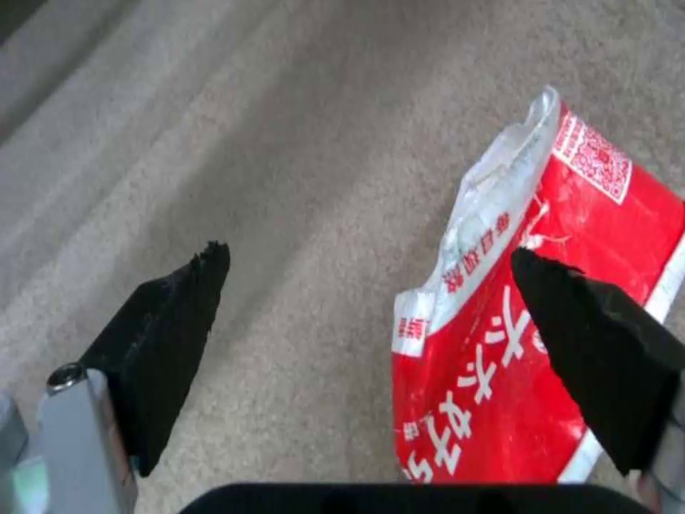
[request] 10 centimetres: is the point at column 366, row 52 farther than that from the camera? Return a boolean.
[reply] true
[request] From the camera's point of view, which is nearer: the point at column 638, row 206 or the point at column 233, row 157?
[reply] the point at column 638, row 206
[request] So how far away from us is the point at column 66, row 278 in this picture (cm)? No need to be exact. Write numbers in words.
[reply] twenty-six centimetres
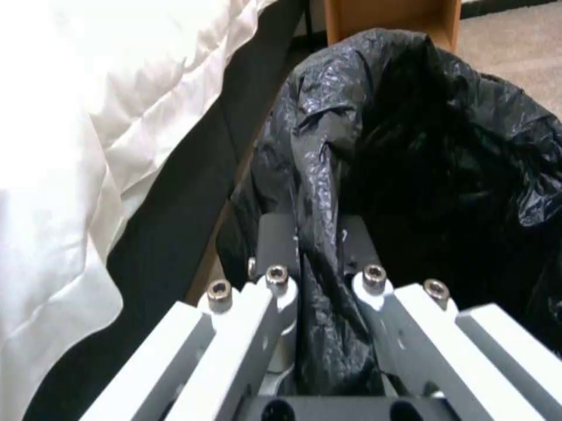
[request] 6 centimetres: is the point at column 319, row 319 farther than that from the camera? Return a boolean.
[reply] true
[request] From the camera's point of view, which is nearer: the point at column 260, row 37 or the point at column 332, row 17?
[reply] the point at column 260, row 37
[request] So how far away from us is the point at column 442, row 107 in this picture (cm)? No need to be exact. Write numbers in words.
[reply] sixteen centimetres
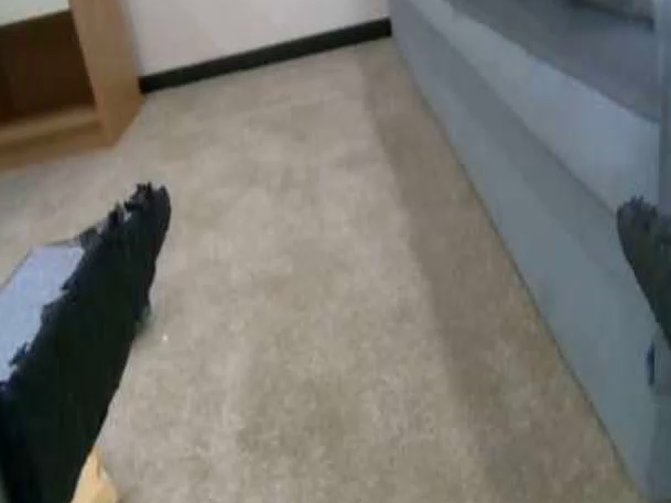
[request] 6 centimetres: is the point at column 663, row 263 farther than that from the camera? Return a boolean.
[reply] true
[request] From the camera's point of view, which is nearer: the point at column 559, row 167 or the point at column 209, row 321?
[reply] the point at column 559, row 167
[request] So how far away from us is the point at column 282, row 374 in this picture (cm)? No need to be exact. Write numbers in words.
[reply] sixty-four centimetres
